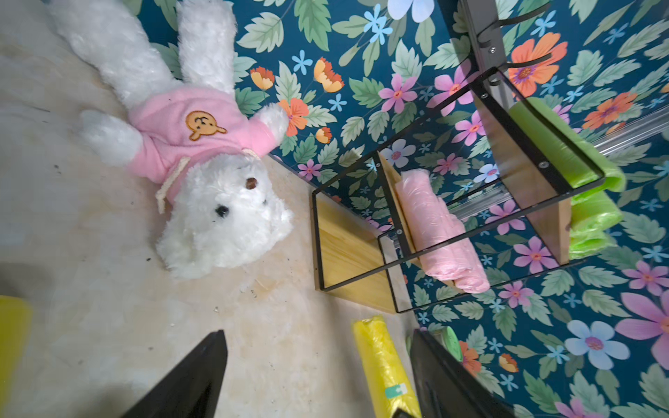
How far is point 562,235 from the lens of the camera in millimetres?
321

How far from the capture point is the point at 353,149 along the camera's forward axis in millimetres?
544

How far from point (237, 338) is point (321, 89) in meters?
0.393

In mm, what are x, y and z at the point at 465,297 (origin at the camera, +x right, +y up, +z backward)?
(427, -244, -701)

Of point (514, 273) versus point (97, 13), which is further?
point (514, 273)

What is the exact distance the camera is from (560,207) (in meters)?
0.262

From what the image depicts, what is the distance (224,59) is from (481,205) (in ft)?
2.581

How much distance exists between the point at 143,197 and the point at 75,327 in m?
0.125

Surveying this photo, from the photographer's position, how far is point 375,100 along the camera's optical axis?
1.506 feet

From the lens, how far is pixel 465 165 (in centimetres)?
63.1

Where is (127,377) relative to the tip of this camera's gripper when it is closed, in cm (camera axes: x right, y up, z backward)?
(-15.9, -7.7, -9.5)

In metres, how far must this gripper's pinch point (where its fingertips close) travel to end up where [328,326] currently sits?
0.325

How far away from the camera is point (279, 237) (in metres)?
0.305

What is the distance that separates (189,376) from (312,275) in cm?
35.3

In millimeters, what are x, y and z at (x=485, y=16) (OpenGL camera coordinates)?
(229, 258, -330)

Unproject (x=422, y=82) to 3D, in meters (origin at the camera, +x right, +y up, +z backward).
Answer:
(0.189, 0.228, -0.444)

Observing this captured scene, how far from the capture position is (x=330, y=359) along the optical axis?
1.200 feet

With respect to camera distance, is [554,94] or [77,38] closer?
[77,38]

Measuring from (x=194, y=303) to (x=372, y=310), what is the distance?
386mm

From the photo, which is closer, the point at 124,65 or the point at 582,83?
the point at 124,65

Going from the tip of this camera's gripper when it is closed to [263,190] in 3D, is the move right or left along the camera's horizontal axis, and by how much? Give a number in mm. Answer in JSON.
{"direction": "left", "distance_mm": 64}

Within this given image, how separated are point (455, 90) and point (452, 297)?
0.556 meters

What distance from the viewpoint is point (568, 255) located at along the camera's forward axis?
39.1cm

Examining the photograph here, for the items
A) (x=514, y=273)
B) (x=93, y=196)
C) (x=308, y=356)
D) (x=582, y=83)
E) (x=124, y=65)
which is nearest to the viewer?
(x=93, y=196)

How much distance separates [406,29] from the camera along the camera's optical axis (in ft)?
1.223

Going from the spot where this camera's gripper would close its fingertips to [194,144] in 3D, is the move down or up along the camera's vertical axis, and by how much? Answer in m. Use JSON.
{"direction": "up", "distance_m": 0.116}

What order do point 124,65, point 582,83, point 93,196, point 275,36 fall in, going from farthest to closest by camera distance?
point 582,83, point 275,36, point 124,65, point 93,196
